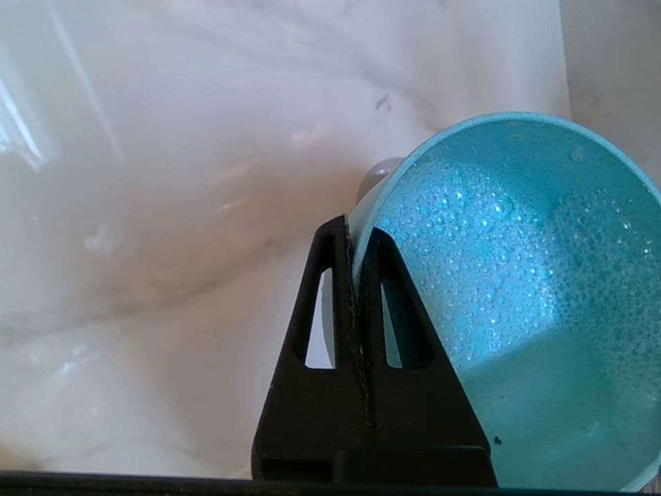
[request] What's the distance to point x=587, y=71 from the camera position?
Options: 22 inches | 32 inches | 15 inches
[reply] 22 inches
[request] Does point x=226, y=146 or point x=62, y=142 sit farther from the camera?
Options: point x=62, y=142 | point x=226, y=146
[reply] point x=226, y=146
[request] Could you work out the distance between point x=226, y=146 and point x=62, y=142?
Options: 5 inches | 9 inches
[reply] 5 inches
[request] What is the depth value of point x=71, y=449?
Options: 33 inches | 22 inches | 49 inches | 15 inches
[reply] 15 inches
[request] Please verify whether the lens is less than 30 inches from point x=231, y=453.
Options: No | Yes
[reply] Yes
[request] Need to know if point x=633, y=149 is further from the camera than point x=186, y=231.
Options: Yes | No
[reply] Yes
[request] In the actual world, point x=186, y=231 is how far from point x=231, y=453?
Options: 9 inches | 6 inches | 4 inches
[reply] 9 inches
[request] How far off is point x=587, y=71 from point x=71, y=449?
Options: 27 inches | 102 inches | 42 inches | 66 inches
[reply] 27 inches
